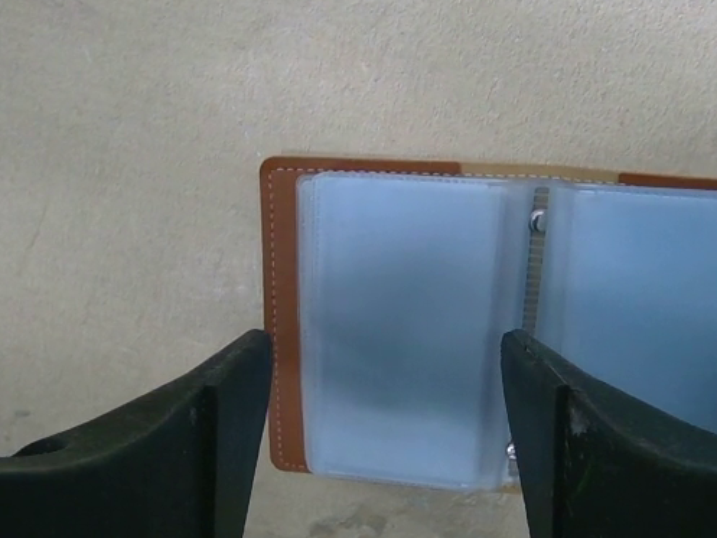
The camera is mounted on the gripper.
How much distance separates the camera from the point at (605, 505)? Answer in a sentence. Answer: The point at (605, 505) appears at a camera distance of 7.7 cm.
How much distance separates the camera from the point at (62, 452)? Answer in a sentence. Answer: The point at (62, 452) appears at a camera distance of 7.3 cm.
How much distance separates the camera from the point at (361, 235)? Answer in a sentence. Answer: The point at (361, 235) appears at a camera distance of 16.1 cm.
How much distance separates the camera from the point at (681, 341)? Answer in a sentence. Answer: The point at (681, 341) appears at a camera distance of 12.5 cm.
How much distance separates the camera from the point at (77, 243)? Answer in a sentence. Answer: The point at (77, 243) appears at a camera distance of 19.3 cm.
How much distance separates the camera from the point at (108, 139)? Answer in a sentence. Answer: The point at (108, 139) appears at a camera distance of 18.2 cm.
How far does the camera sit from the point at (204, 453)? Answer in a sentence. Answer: From where the picture was taken, the point at (204, 453) is about 9.7 cm away.
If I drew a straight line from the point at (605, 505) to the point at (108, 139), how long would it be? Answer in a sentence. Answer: The distance separating the point at (605, 505) and the point at (108, 139) is roughly 17.1 cm.
